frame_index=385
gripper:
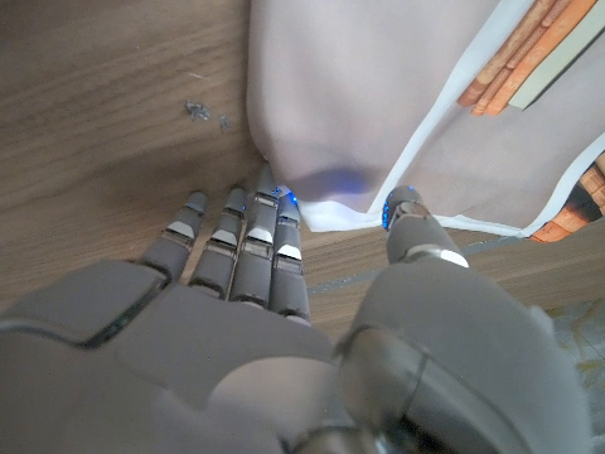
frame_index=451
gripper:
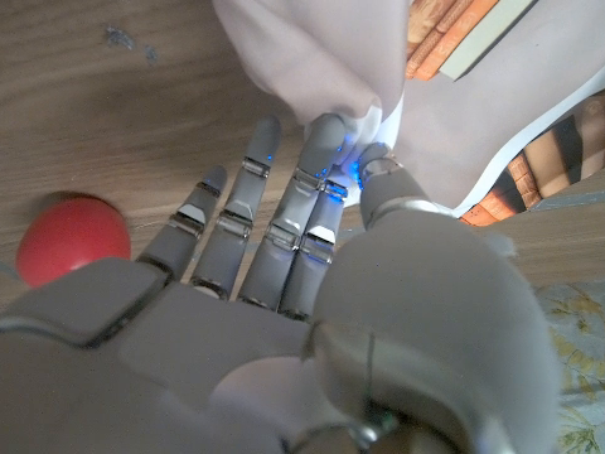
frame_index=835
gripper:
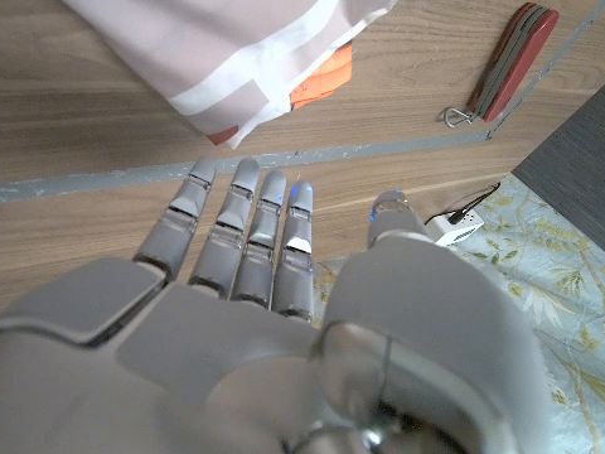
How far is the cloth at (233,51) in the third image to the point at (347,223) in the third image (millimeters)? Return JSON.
{"result_mm": 362}
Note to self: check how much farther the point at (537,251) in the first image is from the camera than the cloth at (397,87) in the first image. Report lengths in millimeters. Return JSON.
{"result_mm": 211}
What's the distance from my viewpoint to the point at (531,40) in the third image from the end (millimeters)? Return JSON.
{"result_mm": 148}
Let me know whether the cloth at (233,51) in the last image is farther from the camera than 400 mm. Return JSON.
{"result": false}
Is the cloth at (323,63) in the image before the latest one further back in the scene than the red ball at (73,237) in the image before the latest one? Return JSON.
{"result": false}
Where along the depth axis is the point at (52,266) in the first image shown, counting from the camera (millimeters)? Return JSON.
{"result_mm": 197}
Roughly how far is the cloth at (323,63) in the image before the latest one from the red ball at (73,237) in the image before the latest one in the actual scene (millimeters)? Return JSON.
{"result_mm": 202}
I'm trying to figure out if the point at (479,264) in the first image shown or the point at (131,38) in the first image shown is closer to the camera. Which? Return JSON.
{"result": "point at (131,38) in the first image shown"}
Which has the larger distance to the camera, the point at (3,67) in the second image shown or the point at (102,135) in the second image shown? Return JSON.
{"result": "point at (102,135) in the second image shown"}
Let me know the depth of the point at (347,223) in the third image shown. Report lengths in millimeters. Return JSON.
{"result_mm": 493}
